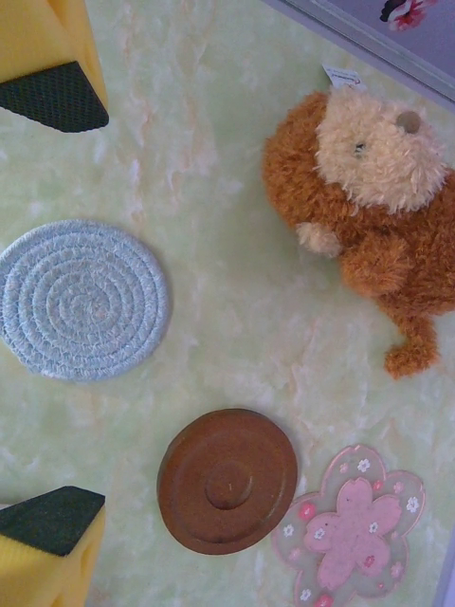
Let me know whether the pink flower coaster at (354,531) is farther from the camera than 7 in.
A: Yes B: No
A

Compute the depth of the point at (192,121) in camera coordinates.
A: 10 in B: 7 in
A

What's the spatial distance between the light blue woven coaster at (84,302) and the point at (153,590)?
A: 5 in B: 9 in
B

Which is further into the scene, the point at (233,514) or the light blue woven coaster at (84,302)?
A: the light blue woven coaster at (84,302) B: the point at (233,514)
B

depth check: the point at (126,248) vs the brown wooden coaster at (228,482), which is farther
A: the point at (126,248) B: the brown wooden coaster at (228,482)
B

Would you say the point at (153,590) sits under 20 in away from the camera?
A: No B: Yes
B

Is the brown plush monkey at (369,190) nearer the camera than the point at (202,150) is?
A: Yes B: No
A

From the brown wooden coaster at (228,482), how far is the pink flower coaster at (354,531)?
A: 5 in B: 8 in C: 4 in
A

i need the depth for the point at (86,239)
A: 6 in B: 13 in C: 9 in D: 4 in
C

